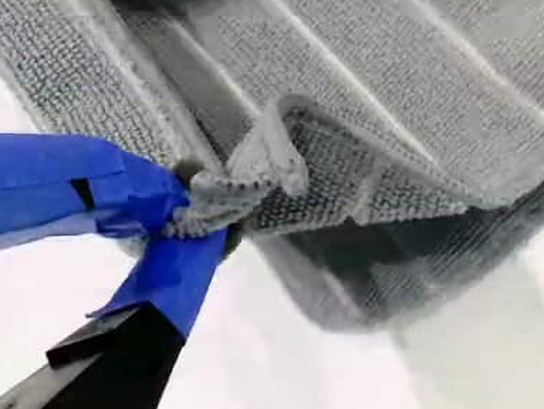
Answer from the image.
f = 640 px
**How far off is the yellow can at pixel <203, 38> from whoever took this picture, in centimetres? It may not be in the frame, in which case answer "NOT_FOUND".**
NOT_FOUND

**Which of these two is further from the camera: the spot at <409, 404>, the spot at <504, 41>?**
the spot at <409, 404>

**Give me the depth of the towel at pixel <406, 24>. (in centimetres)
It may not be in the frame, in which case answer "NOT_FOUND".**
approx. 18.5 centimetres

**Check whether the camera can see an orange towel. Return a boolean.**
false

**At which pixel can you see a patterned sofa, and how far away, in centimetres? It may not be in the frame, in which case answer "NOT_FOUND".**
NOT_FOUND

